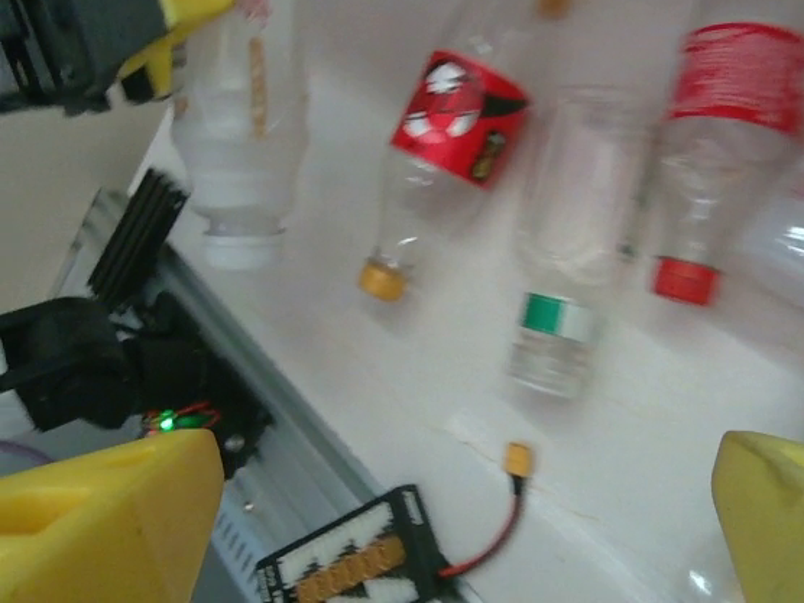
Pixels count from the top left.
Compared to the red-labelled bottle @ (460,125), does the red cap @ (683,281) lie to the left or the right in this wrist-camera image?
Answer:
right
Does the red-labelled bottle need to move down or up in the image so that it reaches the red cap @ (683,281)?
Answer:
down
